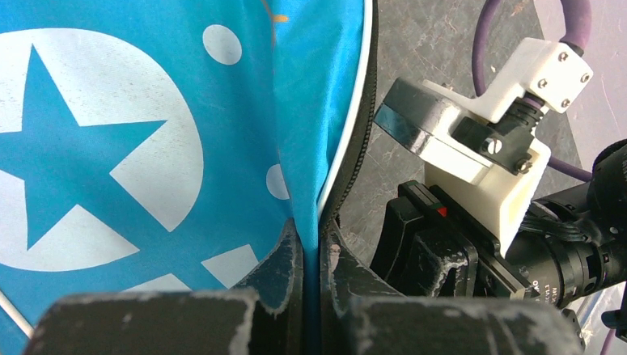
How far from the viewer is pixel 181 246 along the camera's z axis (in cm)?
21.2

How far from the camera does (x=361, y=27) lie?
0.441ft

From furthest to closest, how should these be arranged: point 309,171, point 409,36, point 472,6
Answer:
1. point 472,6
2. point 409,36
3. point 309,171

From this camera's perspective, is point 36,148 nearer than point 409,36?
Yes

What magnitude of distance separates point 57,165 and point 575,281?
0.273m

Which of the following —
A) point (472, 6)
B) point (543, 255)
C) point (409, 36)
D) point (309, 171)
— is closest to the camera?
point (309, 171)

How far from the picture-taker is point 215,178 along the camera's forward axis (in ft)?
0.723

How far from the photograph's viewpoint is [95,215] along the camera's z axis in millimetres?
195

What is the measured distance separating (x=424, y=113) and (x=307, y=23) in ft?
0.203

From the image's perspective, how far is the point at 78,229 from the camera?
191 mm

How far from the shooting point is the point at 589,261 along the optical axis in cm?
17.1

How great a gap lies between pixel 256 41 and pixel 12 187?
0.152 metres

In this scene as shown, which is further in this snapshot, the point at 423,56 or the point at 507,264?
the point at 423,56

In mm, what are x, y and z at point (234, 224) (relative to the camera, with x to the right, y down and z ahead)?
(-50, 30, 221)

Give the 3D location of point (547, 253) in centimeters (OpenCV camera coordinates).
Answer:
(11.4, 3.7, 16.7)

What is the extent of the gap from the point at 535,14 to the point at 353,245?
0.441m

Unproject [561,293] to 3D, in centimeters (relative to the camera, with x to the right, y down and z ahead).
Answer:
(12.1, 5.7, 16.7)

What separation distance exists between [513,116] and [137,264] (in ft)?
0.668

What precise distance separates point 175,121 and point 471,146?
168mm

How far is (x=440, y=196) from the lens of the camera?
0.173 meters

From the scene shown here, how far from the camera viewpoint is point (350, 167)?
127 millimetres

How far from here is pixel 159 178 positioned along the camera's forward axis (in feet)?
0.689

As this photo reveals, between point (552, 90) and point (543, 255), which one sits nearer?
point (552, 90)
